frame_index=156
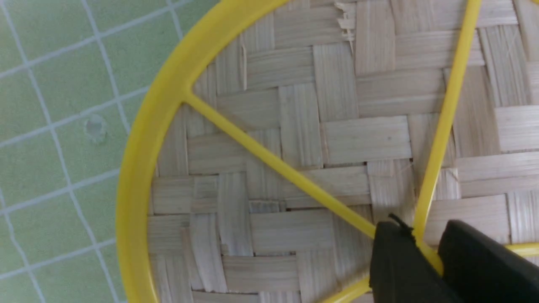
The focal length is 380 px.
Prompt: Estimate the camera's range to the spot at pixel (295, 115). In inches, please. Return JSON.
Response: {"value_in": 5.4}

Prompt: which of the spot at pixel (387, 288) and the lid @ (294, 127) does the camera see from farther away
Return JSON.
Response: {"value": "lid @ (294, 127)"}

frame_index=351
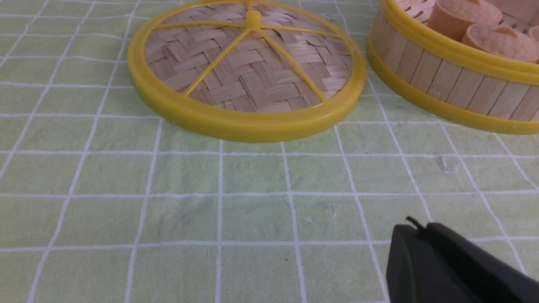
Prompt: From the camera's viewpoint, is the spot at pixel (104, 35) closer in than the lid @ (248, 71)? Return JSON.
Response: {"value": false}

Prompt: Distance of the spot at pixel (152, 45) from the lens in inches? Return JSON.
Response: {"value_in": 13.2}

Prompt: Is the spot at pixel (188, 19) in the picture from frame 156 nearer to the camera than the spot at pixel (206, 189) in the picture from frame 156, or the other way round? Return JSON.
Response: {"value": "spot at pixel (206, 189) in the picture from frame 156"}

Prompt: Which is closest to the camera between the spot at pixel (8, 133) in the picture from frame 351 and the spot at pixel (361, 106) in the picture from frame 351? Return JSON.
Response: {"value": "spot at pixel (8, 133) in the picture from frame 351"}

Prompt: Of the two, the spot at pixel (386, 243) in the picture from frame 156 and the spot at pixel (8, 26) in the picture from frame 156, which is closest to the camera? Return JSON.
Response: {"value": "spot at pixel (386, 243) in the picture from frame 156"}

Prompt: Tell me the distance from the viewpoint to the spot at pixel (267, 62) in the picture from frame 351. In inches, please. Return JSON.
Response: {"value_in": 12.6}

